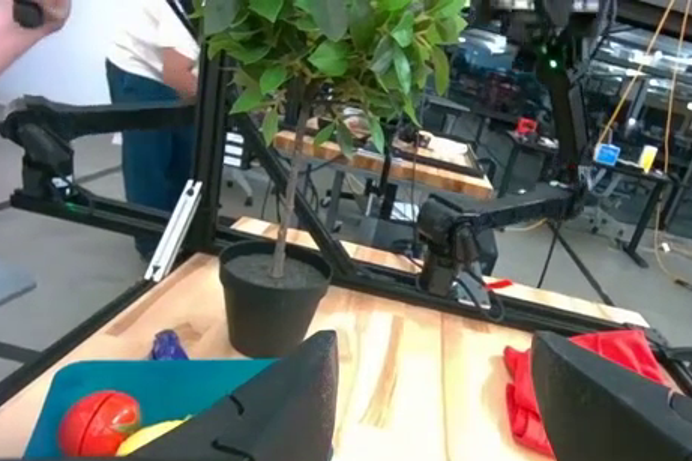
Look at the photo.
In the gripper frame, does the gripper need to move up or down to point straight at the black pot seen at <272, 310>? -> down
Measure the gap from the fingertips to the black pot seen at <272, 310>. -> 15.9 inches
